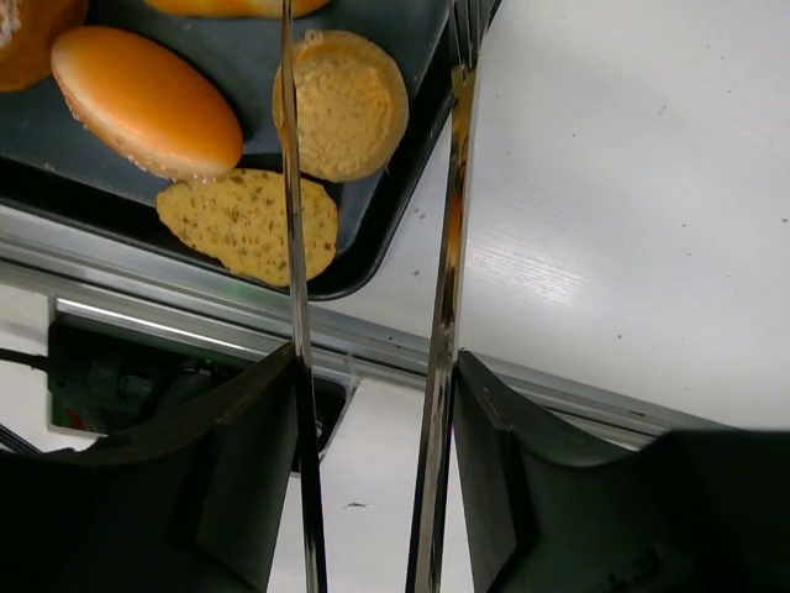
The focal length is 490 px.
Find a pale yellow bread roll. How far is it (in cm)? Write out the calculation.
Location: (352, 99)
Opposite edges: (297, 109), (407, 101)
Size in pixels = sqrt((407 - 297)^2 + (109 - 101)^2) = 110 px
Actual size ≈ 5.1 cm
Depth = focal length * actual size / size in pixels = 490 * 5.1 / 110 = 22.7 cm
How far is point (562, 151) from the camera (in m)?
0.27
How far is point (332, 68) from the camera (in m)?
0.21
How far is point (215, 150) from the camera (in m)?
0.23
